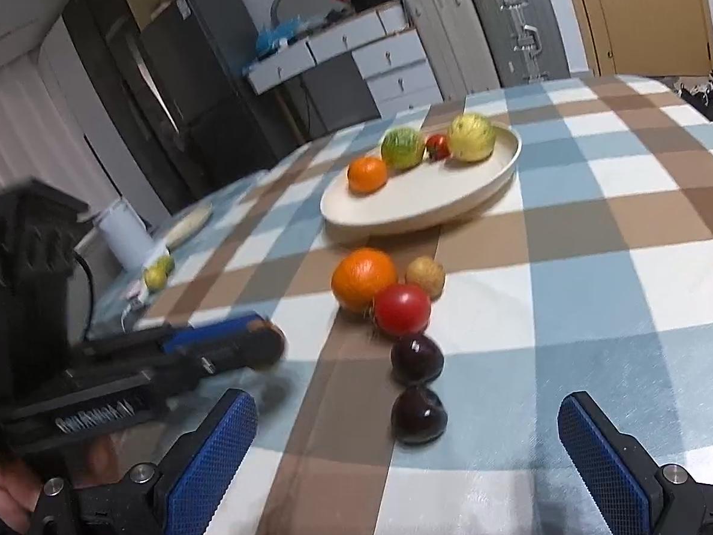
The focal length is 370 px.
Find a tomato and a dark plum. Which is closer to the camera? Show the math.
Tomato: pixel (401, 307), depth ≈ 20.1 cm
Dark plum: pixel (418, 418), depth ≈ 15.3 cm
Compare the depths: 15.3 < 20.1
Answer: dark plum
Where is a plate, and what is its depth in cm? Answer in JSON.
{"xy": [431, 194], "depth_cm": 33.0}
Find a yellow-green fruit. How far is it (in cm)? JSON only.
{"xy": [471, 137], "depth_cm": 31.9}
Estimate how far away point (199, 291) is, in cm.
38.3
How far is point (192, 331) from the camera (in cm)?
17.5
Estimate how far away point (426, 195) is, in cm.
33.1
